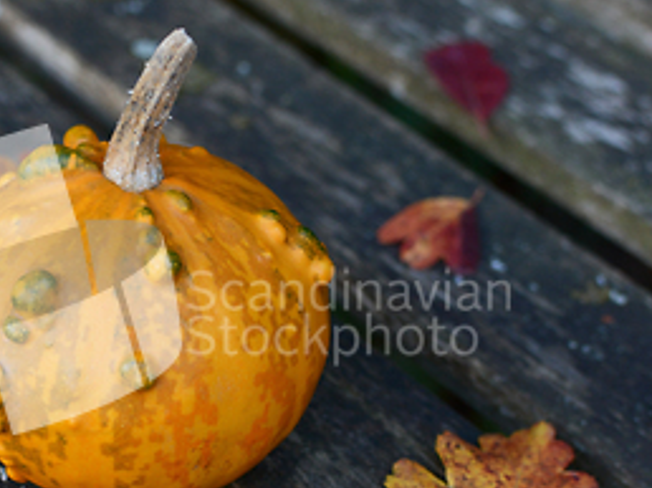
1. How far is the orange ornamental gourd from me, looking through this camera?
approximately 10.9 inches
2. In the real world, how long is the dried gourd stem near (147, 115)?
approximately 1.5 inches
3. distance from camera to the dried gourd stem near (147, 115)?
approximately 11.1 inches
